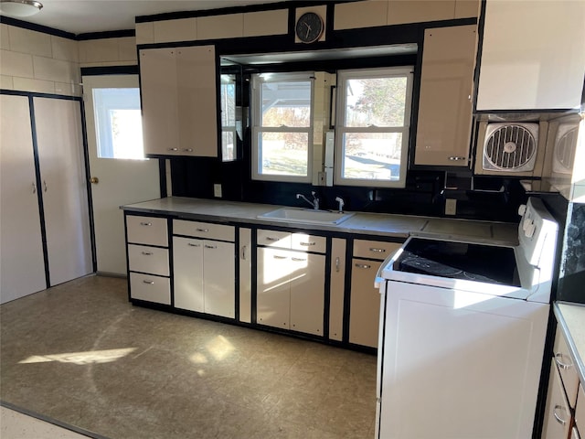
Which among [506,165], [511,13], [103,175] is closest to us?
[511,13]

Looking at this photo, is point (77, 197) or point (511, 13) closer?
point (511, 13)

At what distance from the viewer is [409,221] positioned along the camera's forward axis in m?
2.97

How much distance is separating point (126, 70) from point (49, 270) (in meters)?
2.09

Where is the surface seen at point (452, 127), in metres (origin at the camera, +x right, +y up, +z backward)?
(1.01, 0.58, -2.62)

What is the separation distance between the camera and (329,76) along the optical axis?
10.6ft

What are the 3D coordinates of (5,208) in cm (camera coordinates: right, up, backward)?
(-253, 9, -365)

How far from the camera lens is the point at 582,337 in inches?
54.4

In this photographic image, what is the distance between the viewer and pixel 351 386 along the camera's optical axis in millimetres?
2557

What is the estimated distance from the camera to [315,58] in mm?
3230

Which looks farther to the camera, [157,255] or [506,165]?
[157,255]

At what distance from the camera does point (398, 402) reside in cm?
193

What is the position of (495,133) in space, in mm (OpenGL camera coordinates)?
(1033, 439, -2105)

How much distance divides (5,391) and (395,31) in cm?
329

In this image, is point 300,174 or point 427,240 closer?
point 427,240

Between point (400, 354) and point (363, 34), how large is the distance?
204 centimetres

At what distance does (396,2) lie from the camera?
2652 mm

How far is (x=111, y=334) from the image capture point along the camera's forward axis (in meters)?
3.18

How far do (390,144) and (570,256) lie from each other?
1.73 meters

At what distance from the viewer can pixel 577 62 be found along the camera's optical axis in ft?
5.21

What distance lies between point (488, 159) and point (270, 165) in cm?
192

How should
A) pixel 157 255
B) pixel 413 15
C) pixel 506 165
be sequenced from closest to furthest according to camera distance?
pixel 506 165, pixel 413 15, pixel 157 255

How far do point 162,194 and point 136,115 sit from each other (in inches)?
32.3
